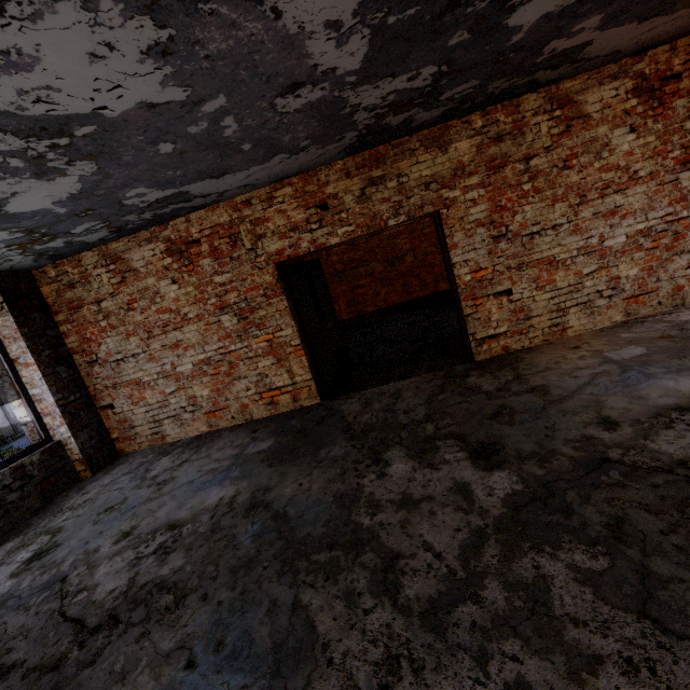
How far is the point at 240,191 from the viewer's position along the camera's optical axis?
4.61 m

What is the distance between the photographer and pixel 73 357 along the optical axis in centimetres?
550

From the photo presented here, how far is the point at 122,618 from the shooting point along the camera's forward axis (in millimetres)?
2379

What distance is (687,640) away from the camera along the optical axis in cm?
138

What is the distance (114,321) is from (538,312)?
20.7 feet

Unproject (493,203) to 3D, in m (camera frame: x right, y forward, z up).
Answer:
(1.97, 4.59, 1.89)

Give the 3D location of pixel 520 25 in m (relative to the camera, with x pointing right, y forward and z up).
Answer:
(1.38, 2.72, 2.52)

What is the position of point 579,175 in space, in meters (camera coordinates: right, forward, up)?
(3.03, 4.45, 2.19)

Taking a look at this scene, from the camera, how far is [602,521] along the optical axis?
2.00m

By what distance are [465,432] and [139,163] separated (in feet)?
12.6

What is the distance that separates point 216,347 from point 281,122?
3.33 metres

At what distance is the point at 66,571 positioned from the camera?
3.10 m

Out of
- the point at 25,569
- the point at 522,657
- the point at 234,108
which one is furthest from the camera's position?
the point at 25,569

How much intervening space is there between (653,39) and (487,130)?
183cm

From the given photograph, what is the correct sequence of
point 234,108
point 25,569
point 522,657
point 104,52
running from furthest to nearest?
1. point 25,569
2. point 234,108
3. point 104,52
4. point 522,657

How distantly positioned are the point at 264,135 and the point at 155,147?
0.95m

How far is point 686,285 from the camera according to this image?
15.3 ft

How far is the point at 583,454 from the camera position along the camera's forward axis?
8.40 feet

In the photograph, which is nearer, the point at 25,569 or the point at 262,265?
the point at 25,569

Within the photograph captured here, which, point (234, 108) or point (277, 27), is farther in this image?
point (234, 108)

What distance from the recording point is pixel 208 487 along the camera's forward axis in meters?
3.81

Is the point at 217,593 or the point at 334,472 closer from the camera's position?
the point at 217,593

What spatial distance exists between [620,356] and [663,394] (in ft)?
3.30
